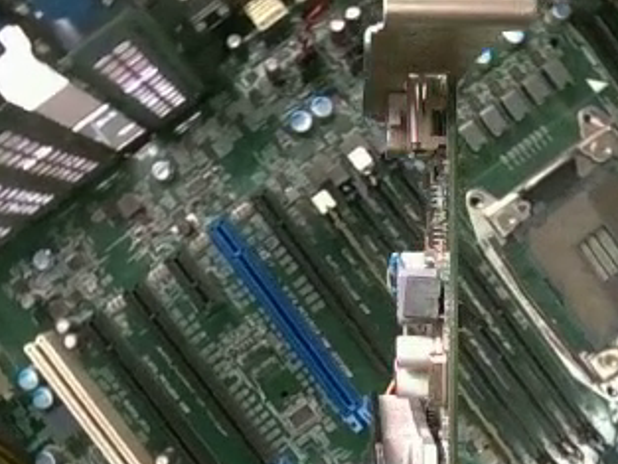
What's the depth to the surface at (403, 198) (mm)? About 304 millimetres from the camera.
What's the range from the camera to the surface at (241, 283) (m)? About 0.308 metres.
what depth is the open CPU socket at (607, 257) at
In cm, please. Looks like 30.1 centimetres.
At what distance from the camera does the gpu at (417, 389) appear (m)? About 0.148 metres from the camera.
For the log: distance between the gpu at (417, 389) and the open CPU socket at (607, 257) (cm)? My estimate is 18.3 centimetres.
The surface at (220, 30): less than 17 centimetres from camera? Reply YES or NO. NO
